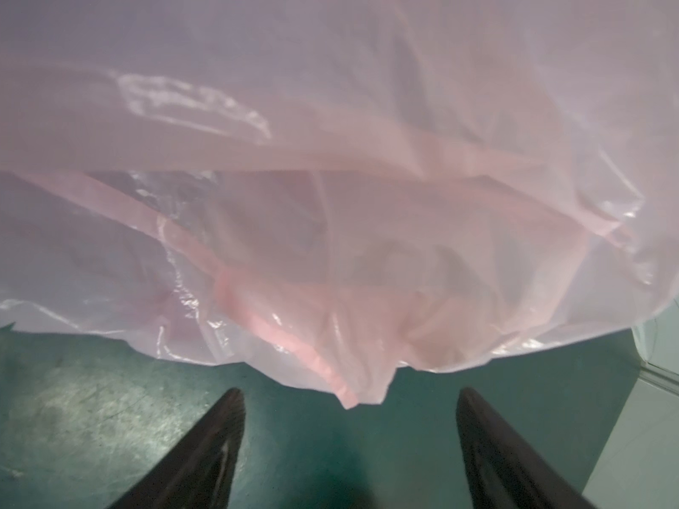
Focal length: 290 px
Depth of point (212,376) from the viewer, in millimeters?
164 millimeters
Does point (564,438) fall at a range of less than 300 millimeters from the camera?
No
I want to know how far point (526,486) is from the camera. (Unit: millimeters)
62 millimeters
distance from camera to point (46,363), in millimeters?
131 millimeters
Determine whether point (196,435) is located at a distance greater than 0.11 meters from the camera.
No
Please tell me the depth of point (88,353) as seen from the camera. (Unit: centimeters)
13.6 centimeters
